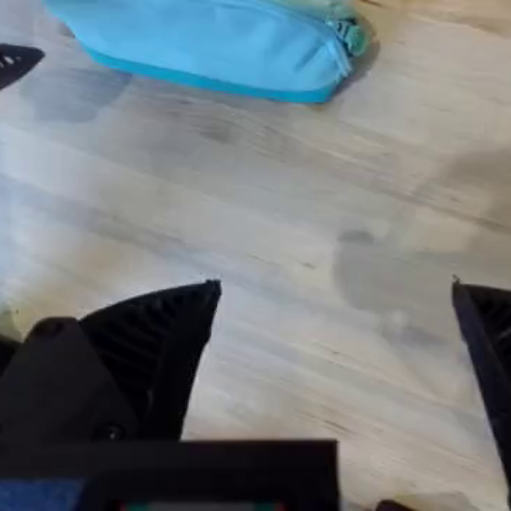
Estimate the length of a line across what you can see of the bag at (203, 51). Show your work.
True size ~ 20.4 cm
Edges: (88, 51), (362, 51)
Apparent size = 362 - 88 = 274 px
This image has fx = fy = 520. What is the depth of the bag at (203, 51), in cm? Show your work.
Depth = focal length * true size / apparent size = 520 * 20.4 / 274 = 38.7 cm
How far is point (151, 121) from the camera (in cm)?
44.3
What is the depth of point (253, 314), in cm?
44.6
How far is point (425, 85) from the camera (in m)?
0.394
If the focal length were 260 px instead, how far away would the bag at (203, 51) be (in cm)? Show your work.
Depth = focal length * true size / apparent size = 260 * 20.4 / 274 = 19.4 cm
